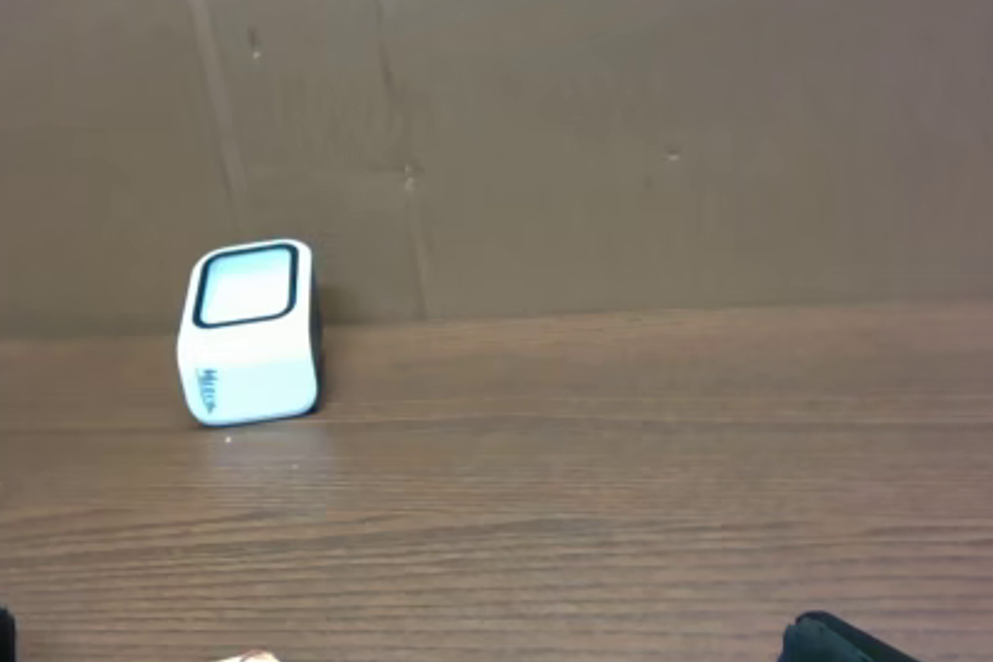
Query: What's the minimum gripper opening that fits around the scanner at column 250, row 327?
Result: 9.2 cm
